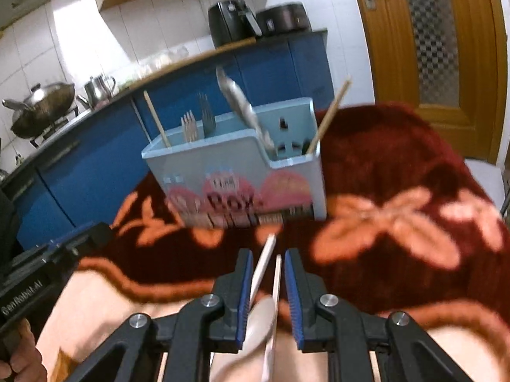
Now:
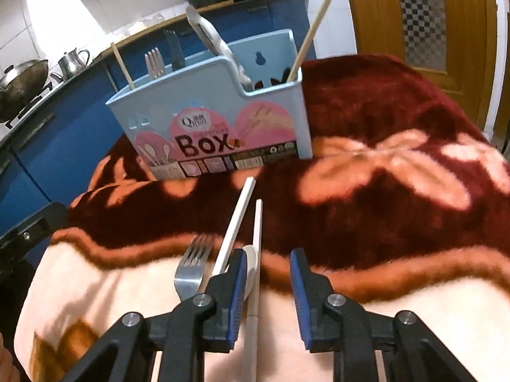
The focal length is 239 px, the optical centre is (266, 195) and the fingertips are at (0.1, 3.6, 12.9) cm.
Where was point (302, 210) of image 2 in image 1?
[314, 267]
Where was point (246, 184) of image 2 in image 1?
[268, 241]
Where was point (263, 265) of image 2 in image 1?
[280, 312]
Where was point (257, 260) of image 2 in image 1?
[276, 309]
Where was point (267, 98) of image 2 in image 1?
[289, 169]
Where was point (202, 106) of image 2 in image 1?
[231, 171]
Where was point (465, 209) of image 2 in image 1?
[453, 267]
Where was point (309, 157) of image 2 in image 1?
[323, 218]
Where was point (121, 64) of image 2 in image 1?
[154, 115]
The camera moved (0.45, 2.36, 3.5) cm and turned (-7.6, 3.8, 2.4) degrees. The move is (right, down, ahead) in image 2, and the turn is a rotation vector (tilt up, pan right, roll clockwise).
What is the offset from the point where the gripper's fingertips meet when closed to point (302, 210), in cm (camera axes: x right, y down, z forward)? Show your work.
In image 1: (314, 267)
Lens distortion: too large to triangulate
Depth ≈ 17.2 cm
Right of the camera = (x − centre x) × depth / focal length = (302 − 266) × 17.2 / 239 = 2.6 cm
Down from the camera = (y − centre y) × depth / focal length = (210 − 195) × 17.2 / 239 = 1.1 cm
From the fingertips = (right, down, depth) − fingertips = (2.6, 1.1, 17.2) − (0.1, 3.6, 12.9) = (2.5, -2.5, 4.3) cm
Between the fingers? no
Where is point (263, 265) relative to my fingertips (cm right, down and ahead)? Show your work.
In image 1: (280, 312)
Lens distortion: too large to triangulate
Depth ≈ 14.9 cm
Right of the camera = (x − centre x) × depth / focal length = (263 − 266) × 14.9 / 239 = -0.2 cm
Down from the camera = (y − centre y) × depth / focal length = (265 − 195) × 14.9 / 239 = 4.4 cm
From the fingertips = (right, down, depth) − fingertips = (-0.2, 4.4, 14.9) − (0.1, 3.6, 12.9) = (-0.3, 0.8, 2.0) cm
Between the fingers? no
